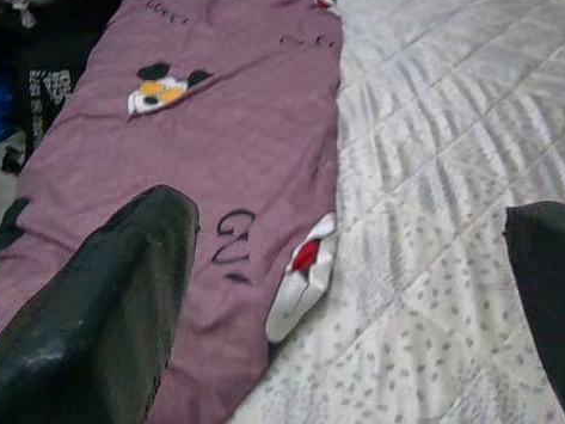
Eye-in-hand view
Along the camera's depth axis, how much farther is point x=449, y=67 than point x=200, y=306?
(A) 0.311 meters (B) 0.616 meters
A
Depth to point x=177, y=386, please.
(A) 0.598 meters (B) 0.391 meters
B
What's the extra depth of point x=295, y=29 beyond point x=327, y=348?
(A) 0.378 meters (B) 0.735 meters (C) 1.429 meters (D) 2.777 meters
A
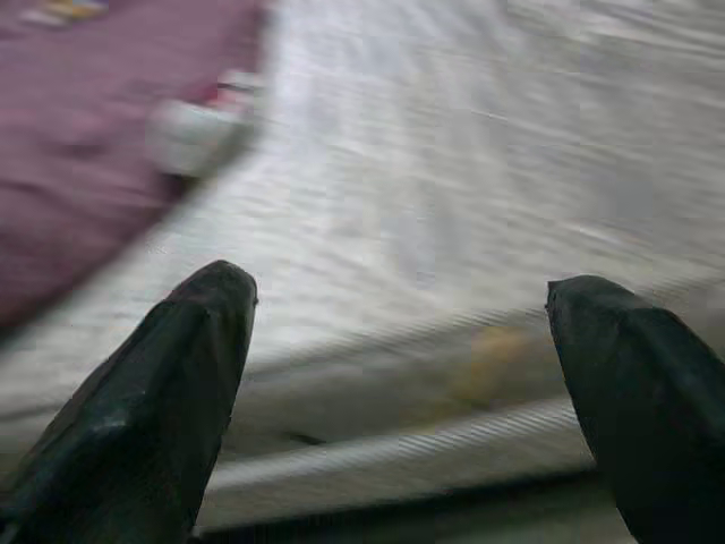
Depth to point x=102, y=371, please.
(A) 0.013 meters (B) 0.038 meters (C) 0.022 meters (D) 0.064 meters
D
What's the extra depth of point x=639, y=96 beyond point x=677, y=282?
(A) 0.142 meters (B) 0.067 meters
A
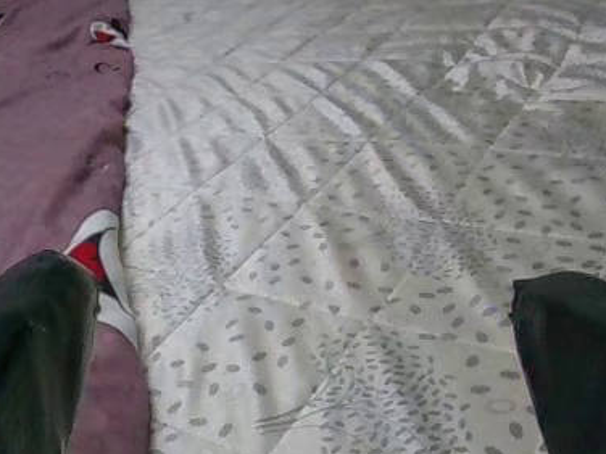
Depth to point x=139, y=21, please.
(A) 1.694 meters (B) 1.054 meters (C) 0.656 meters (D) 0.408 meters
B
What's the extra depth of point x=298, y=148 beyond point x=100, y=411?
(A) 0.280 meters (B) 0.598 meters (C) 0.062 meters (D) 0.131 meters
A
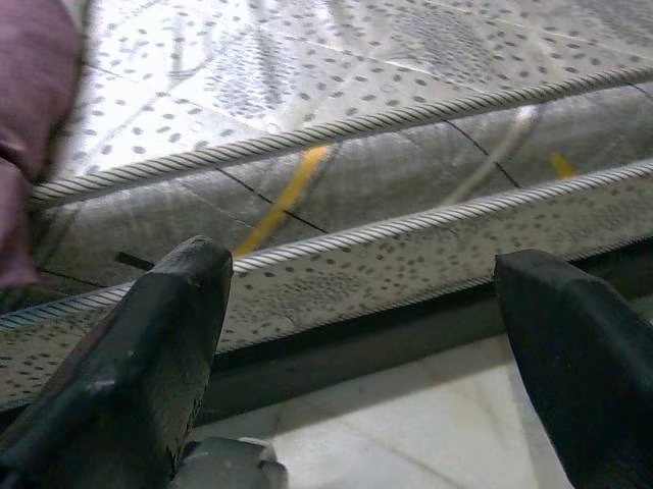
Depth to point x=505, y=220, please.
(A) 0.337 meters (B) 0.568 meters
A
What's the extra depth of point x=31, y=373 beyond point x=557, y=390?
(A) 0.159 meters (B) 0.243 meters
B
